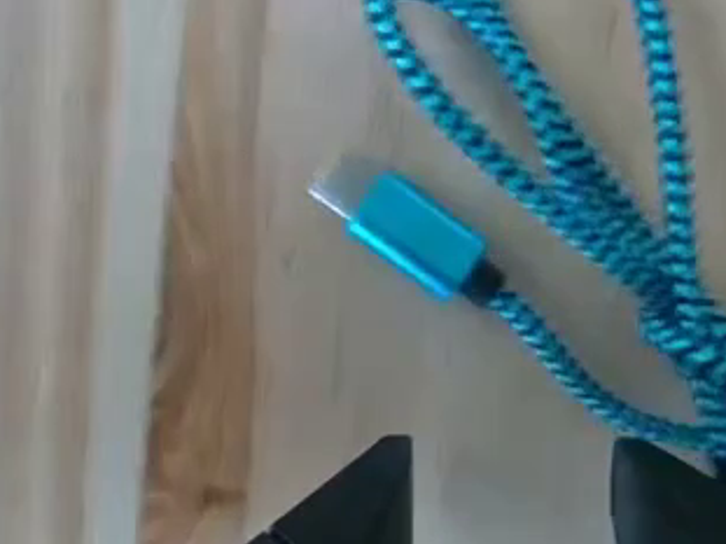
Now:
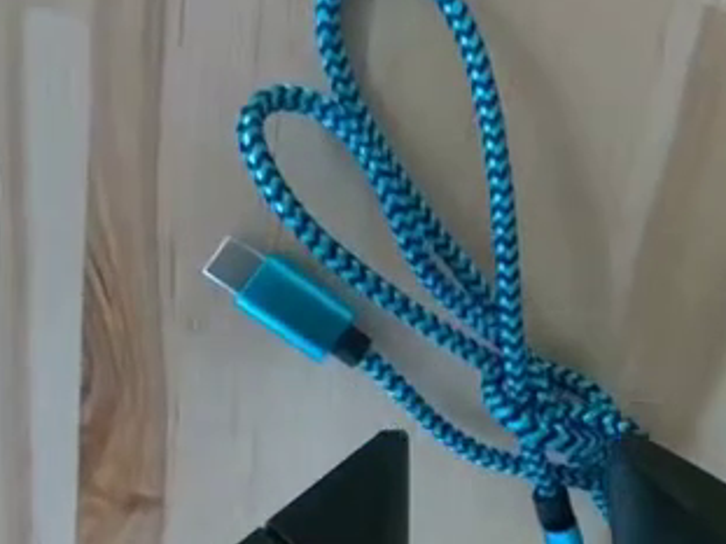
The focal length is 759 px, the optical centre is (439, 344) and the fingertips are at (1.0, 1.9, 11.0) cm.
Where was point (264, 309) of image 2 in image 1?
[382, 236]
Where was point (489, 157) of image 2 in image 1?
[648, 38]
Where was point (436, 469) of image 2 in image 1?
[578, 439]
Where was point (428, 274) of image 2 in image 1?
[575, 188]
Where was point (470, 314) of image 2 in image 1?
[622, 236]
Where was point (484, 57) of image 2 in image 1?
out of view
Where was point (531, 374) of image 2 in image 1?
[708, 303]
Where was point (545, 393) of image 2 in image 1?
[724, 324]
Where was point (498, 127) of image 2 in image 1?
[658, 4]
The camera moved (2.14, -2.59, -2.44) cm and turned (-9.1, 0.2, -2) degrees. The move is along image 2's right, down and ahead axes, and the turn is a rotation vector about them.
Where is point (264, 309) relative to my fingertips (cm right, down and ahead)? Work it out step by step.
Match in image 1: (382, 236)
Lens distortion: small
Without the rotation = (382, 236) rotated by (9.1, -0.2, 2) degrees = (383, 107)
Shift in y = 107 − 309 = -202 px
Pixels from centre = 107 − 344 = -237 px
Depth = (focal length × move down − pixels from centre × move ahead) ÷ shift = (759 × (-2.59) − (-237) × (-2.44)) ÷ (-202) = (-1965.81 − 578.28) ÷ (-202) = -2544.09 ÷ (-202) = 12.6 cm
Right of the camera = (x − centre x) × depth ÷ focal length = (264 − 439) × 12.6 ÷ 759 = -2.9 cm
Down from the camera = (y − centre y) × depth ÷ focal length = (309 − 344) × 12.6 ÷ 759 = -0.6 cm
From the fingertips = (right, down, depth) − fingertips = (-2.9, -0.6, 12.6) − (1.0, 1.9, 11.0) = (-3.9, -2.5, 1.6) cm
Between the fingers? no
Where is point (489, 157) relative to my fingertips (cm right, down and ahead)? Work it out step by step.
Match in image 1: (648, 38)
Lens distortion: small
Without the rotation = (648, 38) rotated by (9.1, -0.2, 2) degrees = (676, -104)
Shift in y = -104 − 157 = -261 px
Pixels from centre = -104 − 344 = -448 px
Depth = (focal length × move down − pixels from centre × move ahead) ÷ shift = (759 × (-2.59) − (-448) × (-2.44)) ÷ (-261) = (-1965.81 − 1093.12) ÷ (-261) = -3058.93 ÷ (-261) = 11.7 cm
Right of the camera = (x − centre x) × depth ÷ focal length = (489 − 439) × 11.7 ÷ 759 = 0.8 cm
Down from the camera = (y − centre y) × depth ÷ focal length = (157 − 344) × 11.7 ÷ 759 = -2.9 cm
From the fingertips = (right, down, depth) − fingertips = (0.8, -2.9, 11.7) − (1.0, 1.9, 11.0) = (-0.2, -4.8, 0.7) cm
Between the fingers? no
